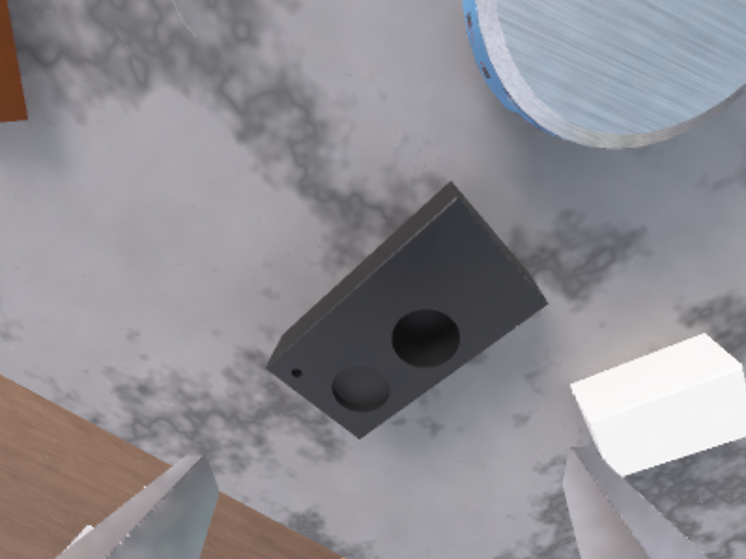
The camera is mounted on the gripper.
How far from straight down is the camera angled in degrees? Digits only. 24
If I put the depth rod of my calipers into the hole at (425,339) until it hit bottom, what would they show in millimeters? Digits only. 21
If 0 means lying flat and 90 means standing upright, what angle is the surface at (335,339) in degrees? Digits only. 0
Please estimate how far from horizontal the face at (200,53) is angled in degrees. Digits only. 0
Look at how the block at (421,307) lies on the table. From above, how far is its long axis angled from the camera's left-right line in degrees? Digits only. 45
